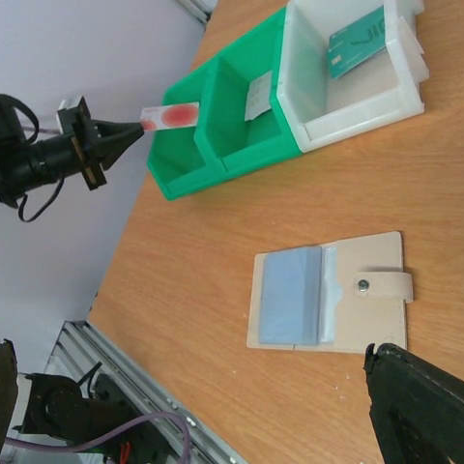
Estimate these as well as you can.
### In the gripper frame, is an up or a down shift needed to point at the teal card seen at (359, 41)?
up

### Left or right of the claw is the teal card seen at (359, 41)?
right

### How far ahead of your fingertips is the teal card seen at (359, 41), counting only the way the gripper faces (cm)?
39.6

